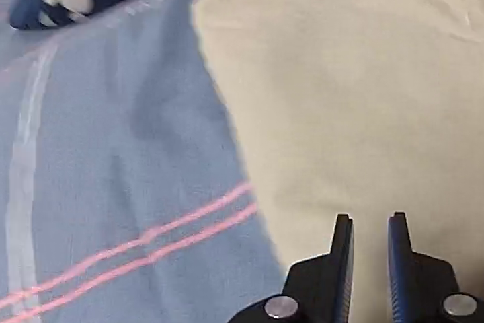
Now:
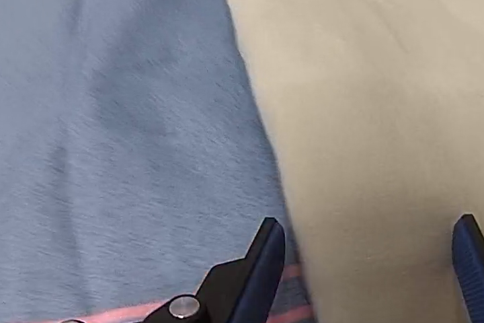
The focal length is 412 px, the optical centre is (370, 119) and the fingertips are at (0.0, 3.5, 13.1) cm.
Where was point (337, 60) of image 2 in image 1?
[281, 72]
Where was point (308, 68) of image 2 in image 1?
[262, 85]
